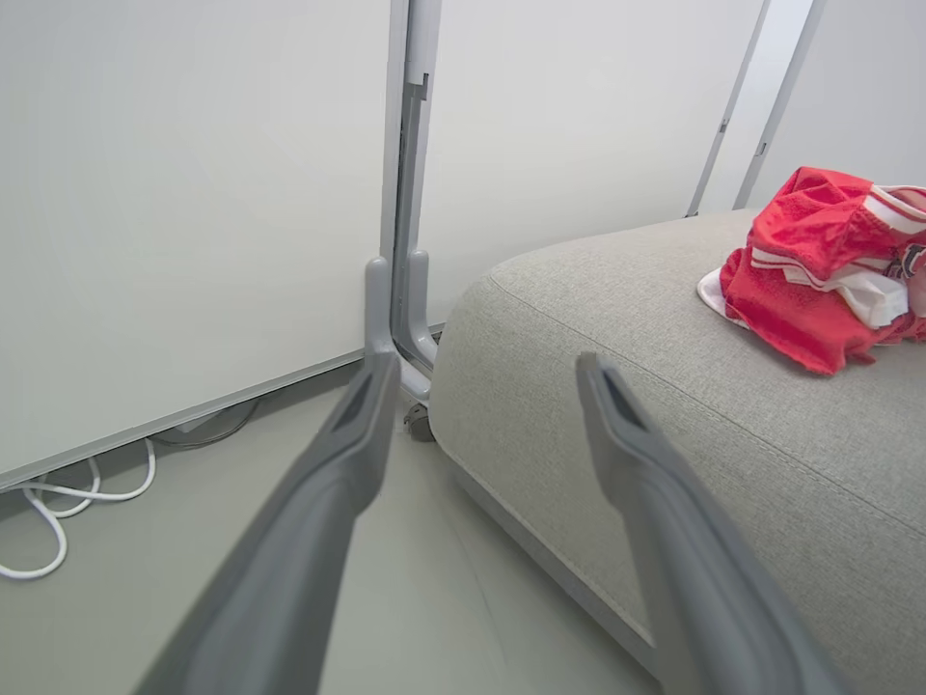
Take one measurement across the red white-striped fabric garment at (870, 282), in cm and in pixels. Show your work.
Physical size ≈ 13.5 cm
Edge pixels: (856, 359), (888, 186)
Size in the image = √((888 − 856)² + (359 − 186)²) = 176 px
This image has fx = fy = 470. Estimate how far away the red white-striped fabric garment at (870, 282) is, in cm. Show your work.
Distance = focal length × physical size / size in the image = 470 × 13.5 / 176 = 36.1 cm
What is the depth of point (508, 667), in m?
0.487
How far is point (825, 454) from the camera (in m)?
0.315
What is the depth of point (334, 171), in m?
0.621
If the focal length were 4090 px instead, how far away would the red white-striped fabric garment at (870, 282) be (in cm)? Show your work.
Distance = focal length × physical size / size in the image = 4090 × 13.5 / 176 = 313.7 cm
